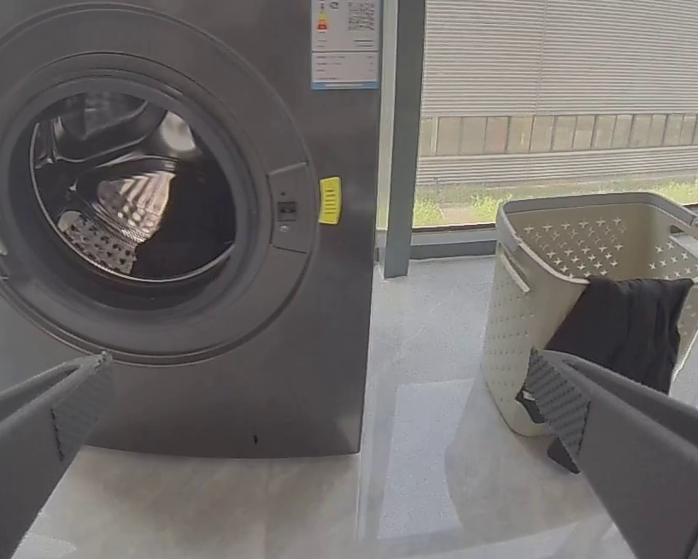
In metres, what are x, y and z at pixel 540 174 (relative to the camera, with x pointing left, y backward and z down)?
(-0.566, -1.237, -0.281)

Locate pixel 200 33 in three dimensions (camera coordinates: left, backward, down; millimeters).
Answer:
(140, -356, -224)

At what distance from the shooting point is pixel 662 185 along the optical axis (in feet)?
4.36

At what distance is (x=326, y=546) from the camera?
642 millimetres

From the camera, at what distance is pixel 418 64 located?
883 millimetres

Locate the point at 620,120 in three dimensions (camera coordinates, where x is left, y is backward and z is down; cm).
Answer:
(-82.9, -116.8, -42.4)

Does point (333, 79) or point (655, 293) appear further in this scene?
point (655, 293)

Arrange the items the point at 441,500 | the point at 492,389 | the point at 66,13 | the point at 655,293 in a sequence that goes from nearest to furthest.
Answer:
the point at 66,13 → the point at 655,293 → the point at 441,500 → the point at 492,389

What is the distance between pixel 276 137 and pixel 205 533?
589 mm

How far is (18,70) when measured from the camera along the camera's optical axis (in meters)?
0.35

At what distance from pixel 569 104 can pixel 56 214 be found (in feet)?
4.07

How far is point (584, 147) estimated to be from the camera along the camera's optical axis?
1205 mm

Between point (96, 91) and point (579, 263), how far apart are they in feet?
2.94

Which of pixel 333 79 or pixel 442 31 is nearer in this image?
pixel 333 79

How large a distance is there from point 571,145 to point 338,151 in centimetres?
103.2

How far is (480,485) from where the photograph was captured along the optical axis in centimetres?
72.6

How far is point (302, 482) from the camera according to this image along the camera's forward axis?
0.73 m

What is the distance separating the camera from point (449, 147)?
3.788 feet

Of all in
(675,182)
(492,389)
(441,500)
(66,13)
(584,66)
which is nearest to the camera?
(66,13)

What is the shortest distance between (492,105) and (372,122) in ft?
2.66

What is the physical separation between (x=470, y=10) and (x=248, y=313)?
2.931 feet

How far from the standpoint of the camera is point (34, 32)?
332 millimetres

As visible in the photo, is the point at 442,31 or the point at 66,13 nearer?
the point at 66,13
